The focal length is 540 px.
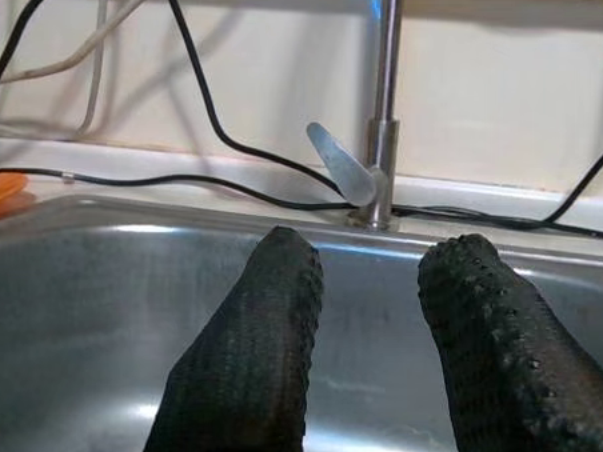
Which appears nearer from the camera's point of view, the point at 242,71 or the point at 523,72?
the point at 523,72

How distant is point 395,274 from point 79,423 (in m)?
0.267

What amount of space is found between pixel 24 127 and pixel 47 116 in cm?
3.0

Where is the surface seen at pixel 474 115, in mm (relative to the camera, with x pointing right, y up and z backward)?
(151, 97, -459)

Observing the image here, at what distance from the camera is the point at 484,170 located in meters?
0.470

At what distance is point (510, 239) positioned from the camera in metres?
0.435

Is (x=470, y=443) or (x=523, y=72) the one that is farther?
(x=523, y=72)

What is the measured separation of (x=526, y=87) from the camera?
443mm

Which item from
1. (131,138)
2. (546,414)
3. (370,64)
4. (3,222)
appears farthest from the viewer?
(131,138)

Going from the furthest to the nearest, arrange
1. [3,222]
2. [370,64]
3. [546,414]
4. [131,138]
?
[131,138] → [370,64] → [3,222] → [546,414]

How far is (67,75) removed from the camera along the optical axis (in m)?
0.540

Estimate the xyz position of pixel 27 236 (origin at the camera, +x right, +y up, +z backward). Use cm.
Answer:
(-19.3, -0.7, -39.2)

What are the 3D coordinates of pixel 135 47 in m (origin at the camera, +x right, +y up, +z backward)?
(-0.158, 0.170, -0.520)

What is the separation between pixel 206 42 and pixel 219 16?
0.087 ft

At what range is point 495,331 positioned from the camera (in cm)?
6.9

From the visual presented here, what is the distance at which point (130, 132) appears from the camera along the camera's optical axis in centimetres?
55.0

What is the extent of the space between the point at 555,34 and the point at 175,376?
0.459 meters

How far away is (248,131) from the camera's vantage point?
0.517 m

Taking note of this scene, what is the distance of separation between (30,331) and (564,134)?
447mm

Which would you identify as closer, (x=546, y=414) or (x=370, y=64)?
(x=546, y=414)

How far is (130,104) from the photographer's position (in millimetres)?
541

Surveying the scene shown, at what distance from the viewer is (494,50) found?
17.36 inches

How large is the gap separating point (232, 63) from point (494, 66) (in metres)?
0.236
